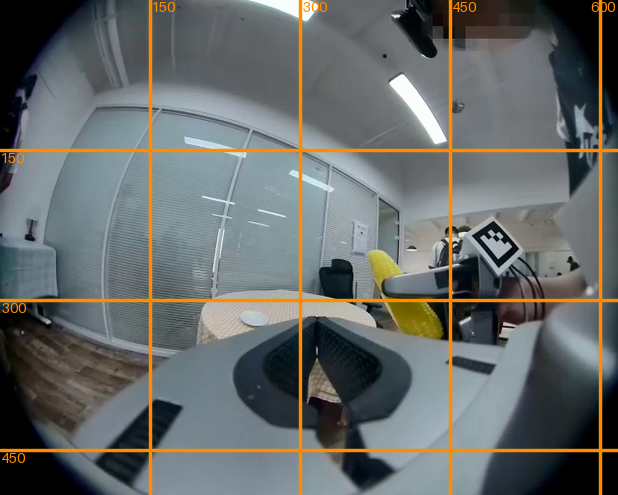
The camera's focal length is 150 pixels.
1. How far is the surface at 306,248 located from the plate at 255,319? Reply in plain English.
Roughly 1.06 m in a straight line.
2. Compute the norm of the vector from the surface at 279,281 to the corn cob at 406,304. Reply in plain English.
Approximately 1.36 m.
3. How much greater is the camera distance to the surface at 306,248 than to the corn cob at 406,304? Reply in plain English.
By about 1.43 m.
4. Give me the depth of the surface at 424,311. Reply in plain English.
It's about 0.14 m away.
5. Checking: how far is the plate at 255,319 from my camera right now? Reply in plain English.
It's roughly 0.58 m from the lens.
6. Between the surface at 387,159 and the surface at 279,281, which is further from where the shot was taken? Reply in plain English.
The surface at 387,159 is further away.
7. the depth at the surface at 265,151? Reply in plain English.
The depth is 1.34 m.
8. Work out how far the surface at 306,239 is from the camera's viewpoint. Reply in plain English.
It's roughly 1.58 m from the lens.
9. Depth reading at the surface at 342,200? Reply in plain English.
That's 1.89 m.
